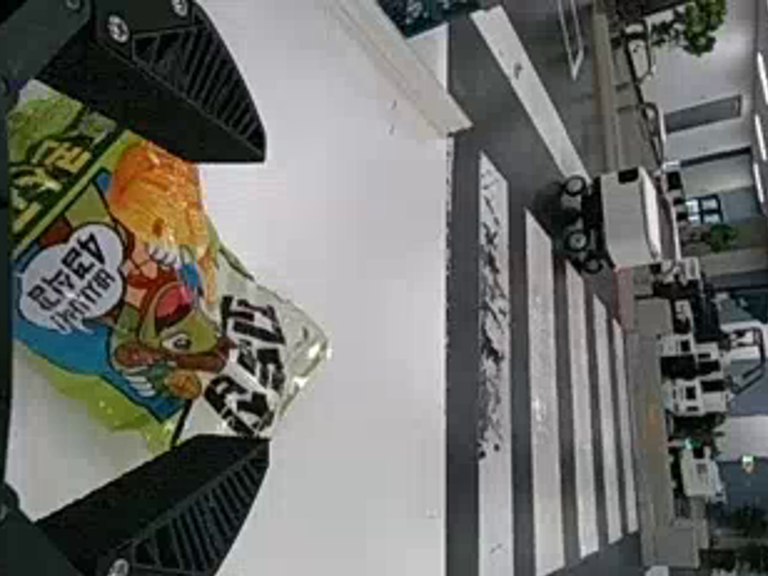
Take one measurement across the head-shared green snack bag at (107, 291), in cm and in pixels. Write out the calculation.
Real span: about 10.7 cm
Edges: (32, 350), (205, 216)
Span in pixels = sqrt((205 - 32)^2 + (350 - 216)^2) = 219 px
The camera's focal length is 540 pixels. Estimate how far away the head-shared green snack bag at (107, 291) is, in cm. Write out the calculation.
Depth = focal length * real span / span in pixels = 540 * 10.7 / 219 = 26.4 cm
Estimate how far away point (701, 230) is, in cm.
1412.3
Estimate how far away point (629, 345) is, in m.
6.756
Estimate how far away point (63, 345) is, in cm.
25.2
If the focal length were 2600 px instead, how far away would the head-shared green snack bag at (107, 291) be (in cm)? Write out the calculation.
Depth = focal length * real span / span in pixels = 2600 * 10.7 / 219 = 127.0 cm
